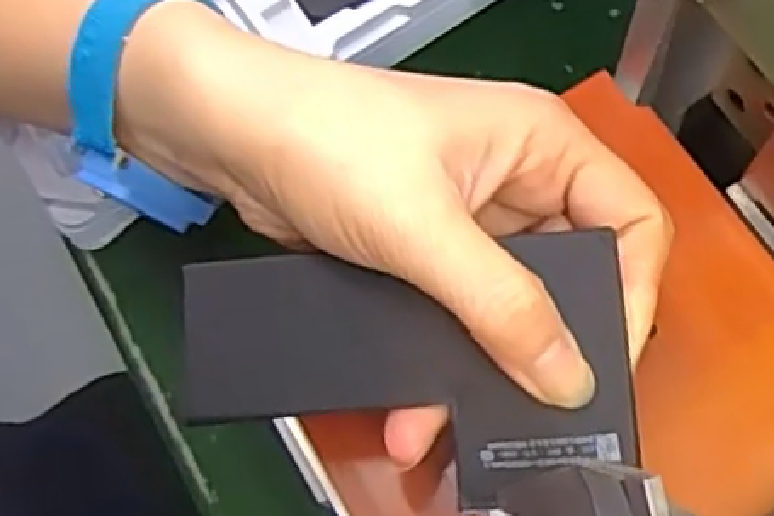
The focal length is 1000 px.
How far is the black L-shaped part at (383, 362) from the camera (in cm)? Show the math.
Edge pixels: (182, 400), (630, 362)
Real span ≈ 10.7 cm
Apparent span = √((630 − 182)² + (400 − 362)²) = 450 px
Depth = focal length × real span / apparent span = 1000 × 10.7 / 450 = 23.8 cm
